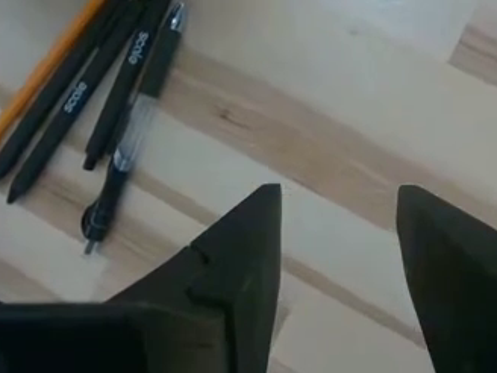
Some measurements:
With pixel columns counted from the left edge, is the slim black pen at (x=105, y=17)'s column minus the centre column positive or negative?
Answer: negative
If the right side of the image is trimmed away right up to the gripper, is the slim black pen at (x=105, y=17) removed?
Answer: no
